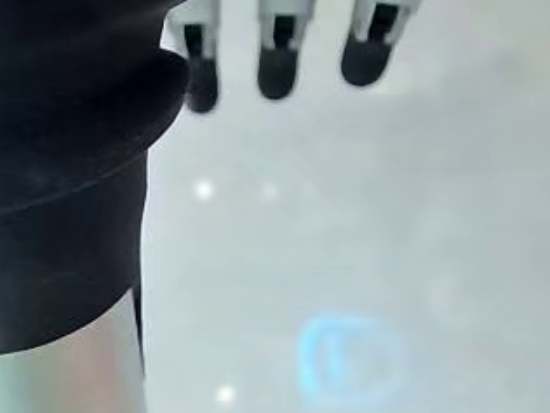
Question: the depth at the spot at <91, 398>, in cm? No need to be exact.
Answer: Around 8 cm.

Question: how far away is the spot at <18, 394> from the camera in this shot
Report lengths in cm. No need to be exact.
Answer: The camera is 7 cm from the spot at <18, 394>.

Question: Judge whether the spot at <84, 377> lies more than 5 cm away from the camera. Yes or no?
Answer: Yes

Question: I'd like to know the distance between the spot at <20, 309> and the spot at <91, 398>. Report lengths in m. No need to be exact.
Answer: Roughly 0.02 m in a straight line.

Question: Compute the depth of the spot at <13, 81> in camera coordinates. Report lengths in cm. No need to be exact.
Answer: Close to 5 cm.

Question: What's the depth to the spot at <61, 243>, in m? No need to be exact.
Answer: 0.06 m.

